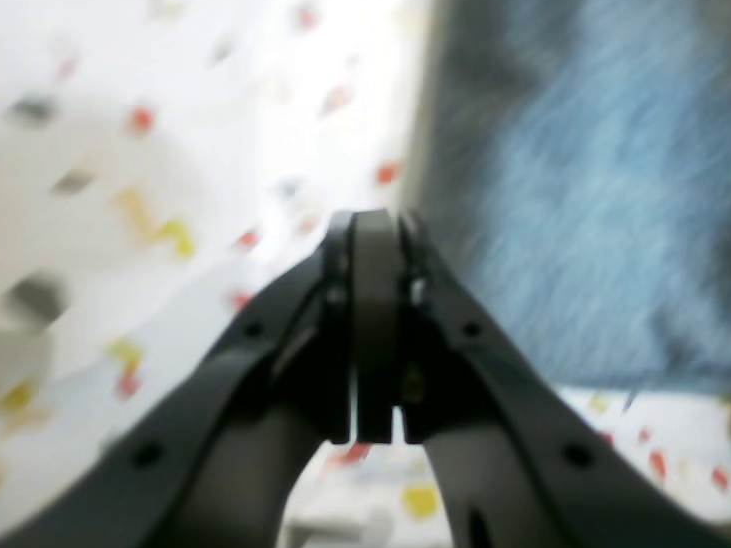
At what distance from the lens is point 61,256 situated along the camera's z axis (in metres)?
0.151

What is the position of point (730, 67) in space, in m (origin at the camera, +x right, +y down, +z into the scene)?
(0.116, -0.066, 0.172)

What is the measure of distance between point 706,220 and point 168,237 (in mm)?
170

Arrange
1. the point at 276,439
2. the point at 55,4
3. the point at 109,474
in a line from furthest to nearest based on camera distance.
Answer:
the point at 55,4 > the point at 276,439 > the point at 109,474

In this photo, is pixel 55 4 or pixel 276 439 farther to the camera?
pixel 55 4

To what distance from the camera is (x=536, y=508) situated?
60 mm

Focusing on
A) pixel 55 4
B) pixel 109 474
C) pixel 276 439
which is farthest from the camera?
pixel 55 4

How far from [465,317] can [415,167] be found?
9.0cm

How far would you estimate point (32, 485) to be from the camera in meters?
0.152

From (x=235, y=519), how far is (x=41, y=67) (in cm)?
13.1

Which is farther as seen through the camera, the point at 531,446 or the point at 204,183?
the point at 204,183

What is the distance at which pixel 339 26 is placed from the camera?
0.161 m

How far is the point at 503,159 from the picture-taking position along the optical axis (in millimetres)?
155

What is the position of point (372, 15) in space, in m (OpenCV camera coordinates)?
(0.002, -0.077, 0.163)

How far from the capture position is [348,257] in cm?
10.5

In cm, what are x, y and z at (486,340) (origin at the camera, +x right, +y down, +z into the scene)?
(1.9, 1.1, 8.6)

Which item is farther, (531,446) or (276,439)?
(276,439)

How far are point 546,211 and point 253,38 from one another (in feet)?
0.320

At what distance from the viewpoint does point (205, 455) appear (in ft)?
0.214

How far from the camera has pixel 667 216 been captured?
0.171m

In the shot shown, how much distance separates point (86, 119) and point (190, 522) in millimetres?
125

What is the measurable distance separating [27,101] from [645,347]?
0.651 ft

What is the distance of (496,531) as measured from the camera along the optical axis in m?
0.074
